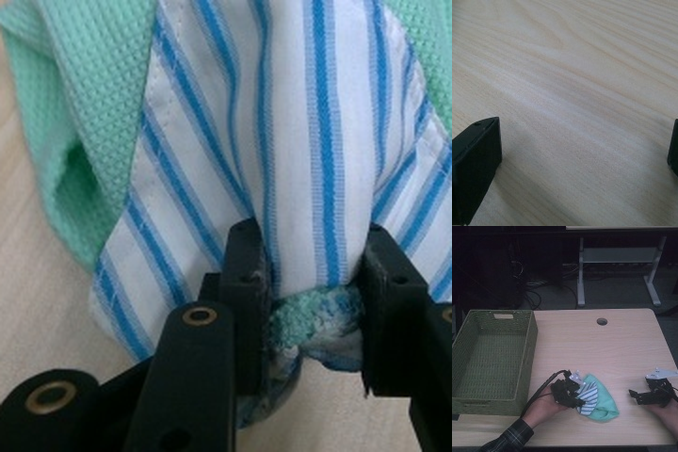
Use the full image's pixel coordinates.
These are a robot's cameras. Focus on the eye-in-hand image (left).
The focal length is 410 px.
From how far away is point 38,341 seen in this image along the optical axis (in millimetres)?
119

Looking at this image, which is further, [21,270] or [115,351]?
[21,270]

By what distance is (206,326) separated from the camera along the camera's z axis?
2.69 inches

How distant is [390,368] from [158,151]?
72 millimetres

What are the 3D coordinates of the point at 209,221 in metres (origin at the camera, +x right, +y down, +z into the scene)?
(-0.004, -0.001, 0.102)

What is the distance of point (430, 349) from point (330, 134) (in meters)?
0.044

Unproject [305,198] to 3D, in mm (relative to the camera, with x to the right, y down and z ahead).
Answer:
(16, -5, 81)

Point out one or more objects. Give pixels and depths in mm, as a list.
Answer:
- striped cloth (313, 141): 80 mm

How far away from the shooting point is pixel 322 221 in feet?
0.267

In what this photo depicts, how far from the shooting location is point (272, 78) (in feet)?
0.267

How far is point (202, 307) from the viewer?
0.074 m

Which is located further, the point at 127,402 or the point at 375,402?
the point at 375,402

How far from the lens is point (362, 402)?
11.7cm

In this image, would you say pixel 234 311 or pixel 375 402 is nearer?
pixel 234 311

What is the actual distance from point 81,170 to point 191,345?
63 mm

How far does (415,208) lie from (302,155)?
1.44 inches

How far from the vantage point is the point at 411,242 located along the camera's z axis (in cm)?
9.6

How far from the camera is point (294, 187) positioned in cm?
8.1
